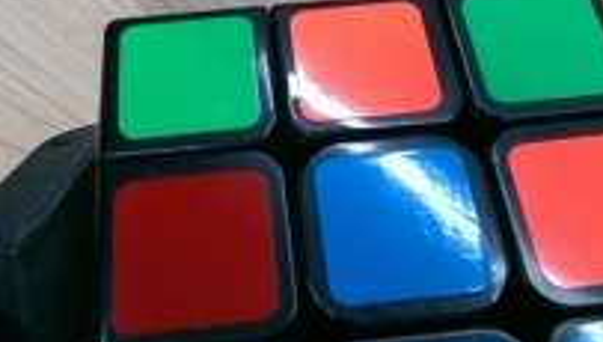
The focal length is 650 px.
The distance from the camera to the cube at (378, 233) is 2.2 in.
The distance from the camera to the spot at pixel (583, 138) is 2.4 in.
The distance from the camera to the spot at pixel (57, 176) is 3.0 in.
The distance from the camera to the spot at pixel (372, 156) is 2.4 in.
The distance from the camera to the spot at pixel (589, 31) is 2.6 in.
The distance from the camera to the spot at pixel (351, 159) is 2.4 in.
